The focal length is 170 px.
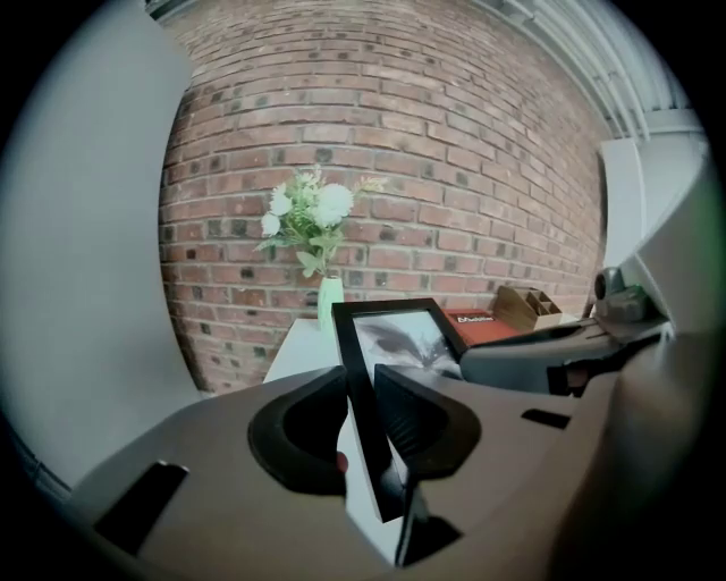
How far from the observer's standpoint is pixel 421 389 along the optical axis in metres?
0.07

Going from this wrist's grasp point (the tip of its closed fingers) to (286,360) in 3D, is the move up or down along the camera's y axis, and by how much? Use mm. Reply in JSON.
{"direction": "down", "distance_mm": 75}

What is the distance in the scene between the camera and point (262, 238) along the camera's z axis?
1.203 feet

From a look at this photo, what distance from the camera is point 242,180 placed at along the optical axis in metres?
0.32

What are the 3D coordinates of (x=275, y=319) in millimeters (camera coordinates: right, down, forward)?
(-227, 89, 422)

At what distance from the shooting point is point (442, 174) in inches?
14.40

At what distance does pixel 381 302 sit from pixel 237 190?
437 mm

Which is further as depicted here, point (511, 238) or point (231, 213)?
point (511, 238)

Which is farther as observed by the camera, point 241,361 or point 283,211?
point 241,361

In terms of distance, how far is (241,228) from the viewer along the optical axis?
35.3cm

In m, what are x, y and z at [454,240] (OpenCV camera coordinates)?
(0.250, -0.123, 0.415)

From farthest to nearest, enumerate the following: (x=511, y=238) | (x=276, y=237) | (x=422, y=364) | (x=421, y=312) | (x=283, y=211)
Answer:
1. (x=511, y=238)
2. (x=276, y=237)
3. (x=283, y=211)
4. (x=421, y=312)
5. (x=422, y=364)

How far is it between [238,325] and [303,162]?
1.487ft

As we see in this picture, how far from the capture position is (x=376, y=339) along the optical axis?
0.413 feet

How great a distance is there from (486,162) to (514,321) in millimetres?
472

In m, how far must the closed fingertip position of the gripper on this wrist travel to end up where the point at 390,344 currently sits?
0.02

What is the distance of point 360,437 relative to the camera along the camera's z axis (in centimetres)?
8.7

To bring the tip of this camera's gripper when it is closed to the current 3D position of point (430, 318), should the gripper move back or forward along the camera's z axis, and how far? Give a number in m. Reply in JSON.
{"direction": "forward", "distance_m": 0.033}

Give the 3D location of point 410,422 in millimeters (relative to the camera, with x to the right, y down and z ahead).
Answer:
(23, 64, 66)

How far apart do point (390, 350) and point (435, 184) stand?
42.7cm

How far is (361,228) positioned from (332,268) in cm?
11.5

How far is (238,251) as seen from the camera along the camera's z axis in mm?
366

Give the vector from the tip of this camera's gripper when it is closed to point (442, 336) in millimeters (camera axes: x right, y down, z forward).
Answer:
(63, -10, 25)

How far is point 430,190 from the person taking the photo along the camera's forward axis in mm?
375

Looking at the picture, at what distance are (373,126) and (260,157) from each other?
0.28 meters

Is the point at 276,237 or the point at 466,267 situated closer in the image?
the point at 276,237

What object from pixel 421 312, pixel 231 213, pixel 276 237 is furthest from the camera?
pixel 231 213
